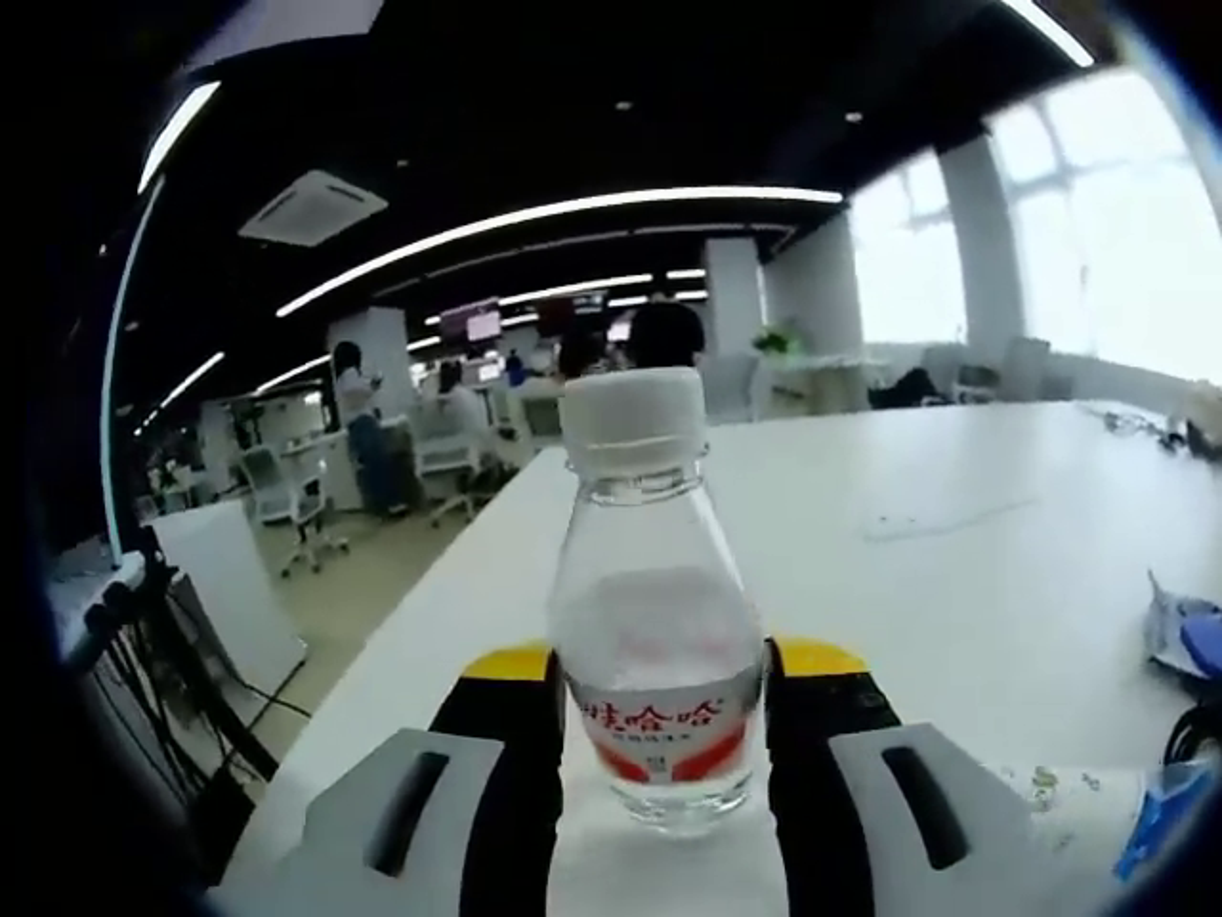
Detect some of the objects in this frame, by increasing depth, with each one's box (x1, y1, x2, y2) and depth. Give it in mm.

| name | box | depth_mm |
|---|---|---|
| white office chair | [699, 353, 760, 426] | 1986 |
| white office chair | [920, 344, 964, 397] | 2282 |
| white office chair | [409, 395, 483, 527] | 2466 |
| green potted plant | [752, 327, 798, 355] | 3379 |

